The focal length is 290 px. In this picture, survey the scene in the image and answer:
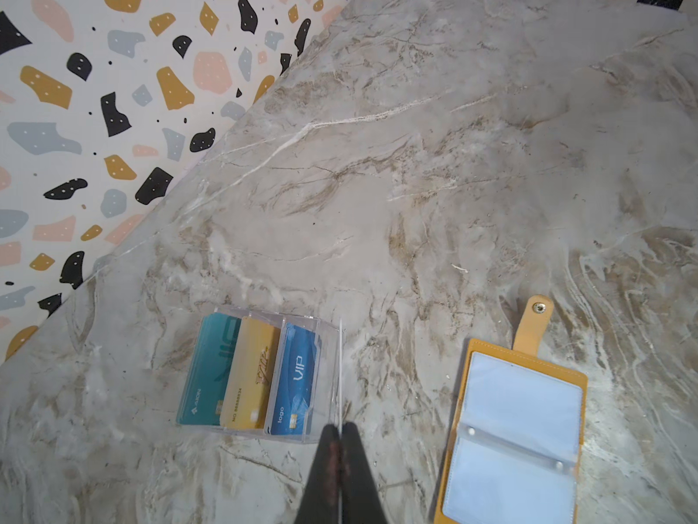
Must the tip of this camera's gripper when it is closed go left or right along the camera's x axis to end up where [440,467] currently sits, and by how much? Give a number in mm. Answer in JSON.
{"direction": "right", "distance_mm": 86}

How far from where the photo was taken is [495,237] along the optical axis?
0.343 meters

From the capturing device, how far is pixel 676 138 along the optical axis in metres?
0.368

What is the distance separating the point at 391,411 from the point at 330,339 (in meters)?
0.091

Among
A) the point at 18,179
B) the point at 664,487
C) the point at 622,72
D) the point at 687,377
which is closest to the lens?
the point at 664,487

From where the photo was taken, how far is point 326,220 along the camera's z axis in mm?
376

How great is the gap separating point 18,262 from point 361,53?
54.2 cm

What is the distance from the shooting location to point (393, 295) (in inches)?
12.95

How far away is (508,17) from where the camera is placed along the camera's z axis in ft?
1.592

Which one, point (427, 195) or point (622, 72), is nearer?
point (427, 195)

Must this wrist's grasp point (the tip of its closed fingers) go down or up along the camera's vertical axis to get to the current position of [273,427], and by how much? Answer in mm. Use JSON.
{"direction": "down", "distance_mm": 75}

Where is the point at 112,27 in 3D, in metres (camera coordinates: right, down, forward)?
(-0.257, -0.238, 0.323)

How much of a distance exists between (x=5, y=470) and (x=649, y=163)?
2.593 ft

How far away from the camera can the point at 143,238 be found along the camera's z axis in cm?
39.8

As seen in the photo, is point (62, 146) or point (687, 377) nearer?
point (687, 377)

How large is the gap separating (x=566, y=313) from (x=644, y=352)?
67 mm

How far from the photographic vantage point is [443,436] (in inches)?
10.65

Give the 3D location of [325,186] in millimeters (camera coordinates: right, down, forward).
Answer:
(-33, -93, 398)

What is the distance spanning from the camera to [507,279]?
32.2 cm

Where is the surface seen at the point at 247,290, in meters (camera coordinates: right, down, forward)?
(-0.123, 0.033, 0.350)

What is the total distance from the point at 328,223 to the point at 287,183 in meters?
0.087

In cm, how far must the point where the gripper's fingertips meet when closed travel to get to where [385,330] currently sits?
22.7

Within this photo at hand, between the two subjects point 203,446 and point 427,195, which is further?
point 427,195

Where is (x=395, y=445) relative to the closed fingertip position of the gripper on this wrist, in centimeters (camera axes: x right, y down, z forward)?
(4.7, 10.6, 18.0)

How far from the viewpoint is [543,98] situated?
415 mm

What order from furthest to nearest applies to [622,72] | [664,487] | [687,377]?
1. [622,72]
2. [687,377]
3. [664,487]

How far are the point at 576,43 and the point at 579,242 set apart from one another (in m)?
0.302
